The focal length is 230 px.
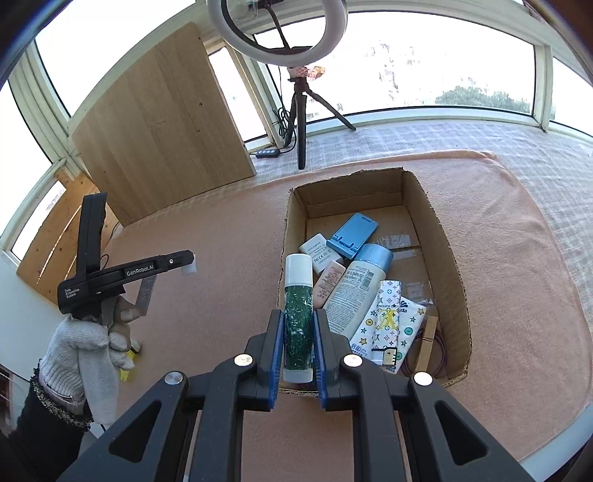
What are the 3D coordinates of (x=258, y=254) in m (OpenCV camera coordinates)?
(-0.060, -0.004, 0.348)

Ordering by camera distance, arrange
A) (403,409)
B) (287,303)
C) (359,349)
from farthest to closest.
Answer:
(359,349) > (287,303) > (403,409)

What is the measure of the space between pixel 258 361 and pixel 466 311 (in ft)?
0.56

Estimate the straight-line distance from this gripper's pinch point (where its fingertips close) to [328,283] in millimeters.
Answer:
120

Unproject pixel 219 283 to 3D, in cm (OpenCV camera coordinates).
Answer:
(-12.1, 4.1, 33.9)

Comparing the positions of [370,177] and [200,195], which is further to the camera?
[200,195]

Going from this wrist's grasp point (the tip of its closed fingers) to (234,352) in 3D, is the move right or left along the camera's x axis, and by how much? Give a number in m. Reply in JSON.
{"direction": "left", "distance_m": 0.081}

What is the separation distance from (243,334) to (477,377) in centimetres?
28.4

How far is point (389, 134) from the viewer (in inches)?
17.59

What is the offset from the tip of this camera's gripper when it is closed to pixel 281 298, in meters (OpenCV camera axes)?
(-0.016, 0.003, 0.089)

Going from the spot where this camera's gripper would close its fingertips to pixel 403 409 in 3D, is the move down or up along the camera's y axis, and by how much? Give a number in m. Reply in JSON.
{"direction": "down", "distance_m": 0.017}

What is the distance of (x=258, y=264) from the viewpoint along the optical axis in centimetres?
33.6

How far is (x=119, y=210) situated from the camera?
58.9 centimetres

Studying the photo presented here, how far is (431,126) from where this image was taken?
0.43 meters

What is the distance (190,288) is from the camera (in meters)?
0.35

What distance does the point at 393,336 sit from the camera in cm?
17.8

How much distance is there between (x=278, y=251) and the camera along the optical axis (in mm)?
339

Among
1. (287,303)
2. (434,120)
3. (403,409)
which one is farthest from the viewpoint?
(434,120)

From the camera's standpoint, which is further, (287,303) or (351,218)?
(351,218)

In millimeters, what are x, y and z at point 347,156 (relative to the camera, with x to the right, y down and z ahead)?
(102, -208, 434)

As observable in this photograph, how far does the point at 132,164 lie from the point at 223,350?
0.56 m

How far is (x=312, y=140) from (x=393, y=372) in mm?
526

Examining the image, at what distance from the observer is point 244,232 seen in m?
0.39

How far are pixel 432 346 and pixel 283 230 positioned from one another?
0.27 metres

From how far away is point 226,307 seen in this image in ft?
1.01

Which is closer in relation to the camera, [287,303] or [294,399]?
[287,303]

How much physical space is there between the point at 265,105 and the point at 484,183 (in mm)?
486
